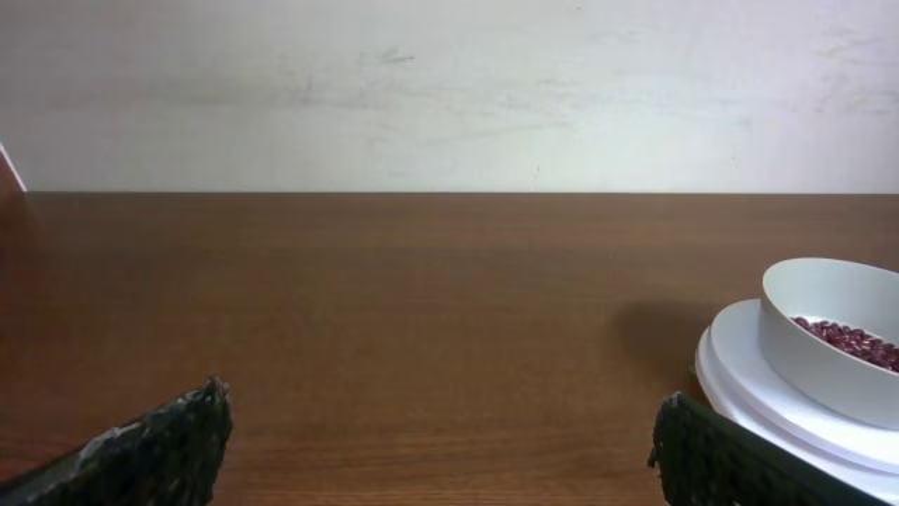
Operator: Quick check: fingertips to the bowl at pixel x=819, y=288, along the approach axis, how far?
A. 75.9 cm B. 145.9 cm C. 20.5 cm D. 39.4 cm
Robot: C
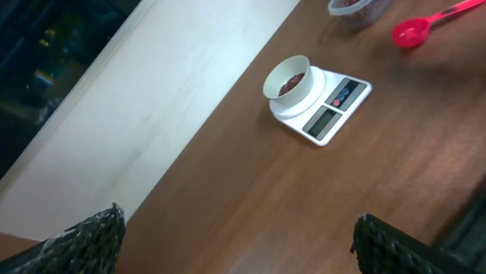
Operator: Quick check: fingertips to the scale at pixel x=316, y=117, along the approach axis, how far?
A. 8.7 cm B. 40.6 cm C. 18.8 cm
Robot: B
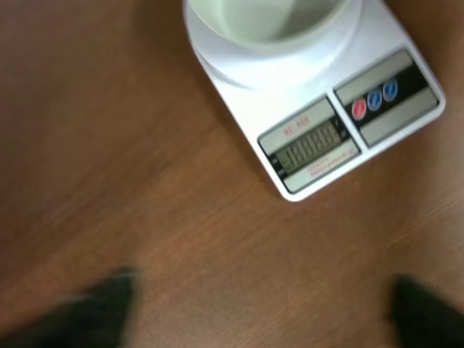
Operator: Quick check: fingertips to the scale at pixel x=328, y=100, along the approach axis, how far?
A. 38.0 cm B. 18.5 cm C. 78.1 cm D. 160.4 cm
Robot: B
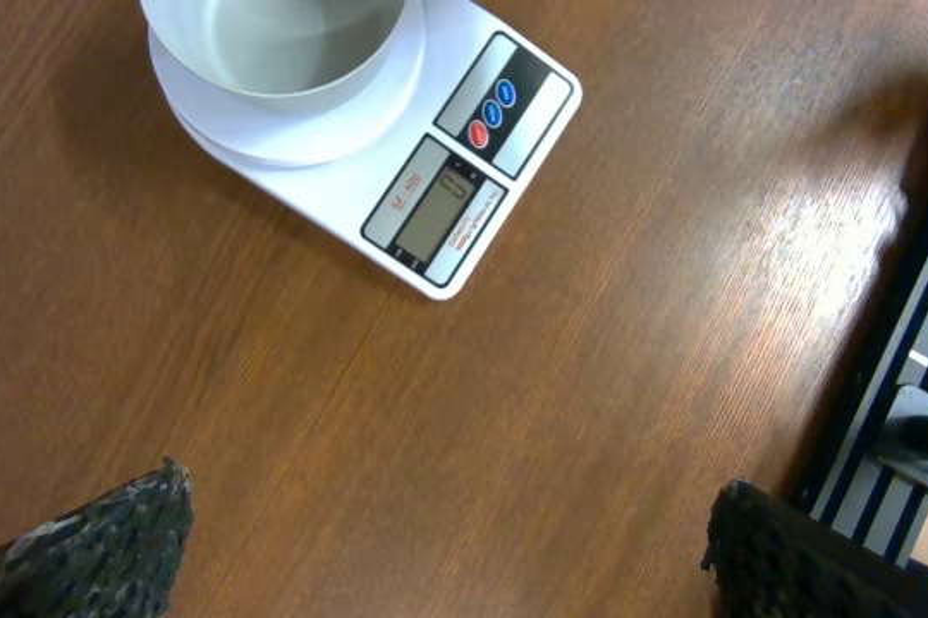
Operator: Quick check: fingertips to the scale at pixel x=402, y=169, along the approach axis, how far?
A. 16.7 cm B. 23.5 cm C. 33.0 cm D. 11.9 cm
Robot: B
